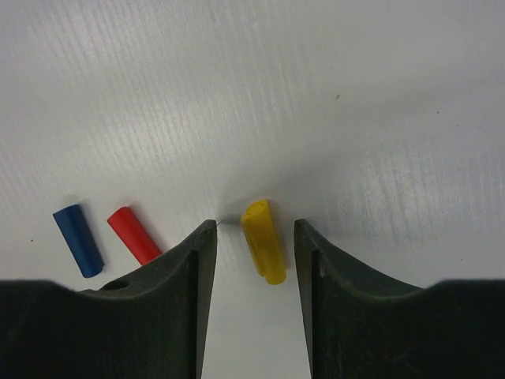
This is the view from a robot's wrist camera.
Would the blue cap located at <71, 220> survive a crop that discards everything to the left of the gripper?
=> no
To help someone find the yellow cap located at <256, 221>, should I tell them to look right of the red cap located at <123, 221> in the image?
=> yes
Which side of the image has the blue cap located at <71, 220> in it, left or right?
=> left
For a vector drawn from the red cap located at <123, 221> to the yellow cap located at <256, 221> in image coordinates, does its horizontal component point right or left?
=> right
